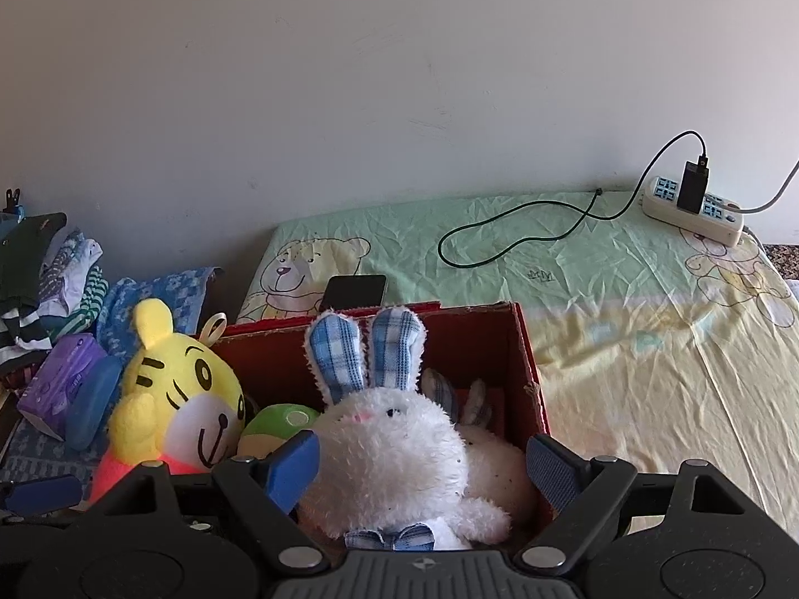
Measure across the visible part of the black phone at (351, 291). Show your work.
Actual size ~ 7.3 cm
Edges: (324, 293), (385, 290)
Size in pixels = sqrt((385 - 324)**2 + (293 - 290)**2) = 61 px
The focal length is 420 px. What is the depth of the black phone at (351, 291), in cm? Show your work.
Depth = focal length * actual size / size in pixels = 420 * 7.3 / 61 = 50.3 cm
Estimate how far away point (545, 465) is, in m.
0.117
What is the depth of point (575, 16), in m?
0.407
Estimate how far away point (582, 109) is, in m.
0.514
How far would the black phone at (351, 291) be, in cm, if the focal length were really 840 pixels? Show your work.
Depth = focal length * actual size / size in pixels = 840 * 7.3 / 61 = 100.5 cm
